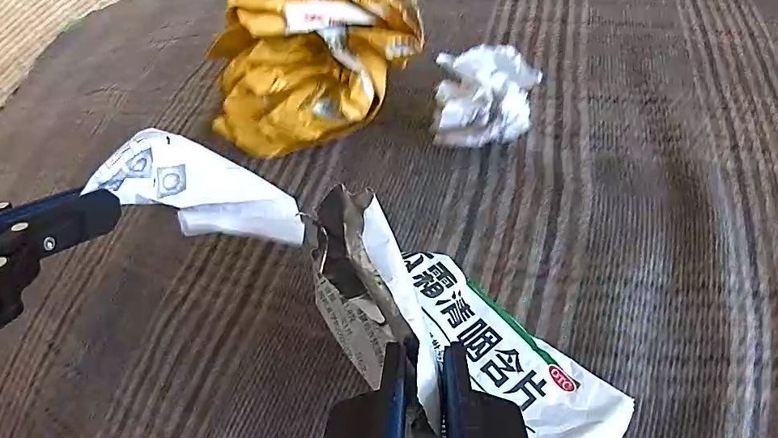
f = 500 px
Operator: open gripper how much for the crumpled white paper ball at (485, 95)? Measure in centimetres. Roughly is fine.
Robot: Approximately 4 cm
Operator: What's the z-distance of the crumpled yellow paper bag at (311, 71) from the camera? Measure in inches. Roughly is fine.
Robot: Approximately 9 in
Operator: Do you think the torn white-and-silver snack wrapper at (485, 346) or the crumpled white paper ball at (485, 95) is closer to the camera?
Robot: The torn white-and-silver snack wrapper
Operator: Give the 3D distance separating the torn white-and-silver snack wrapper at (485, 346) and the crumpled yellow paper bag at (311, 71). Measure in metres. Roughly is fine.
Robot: Approximately 0.16 m
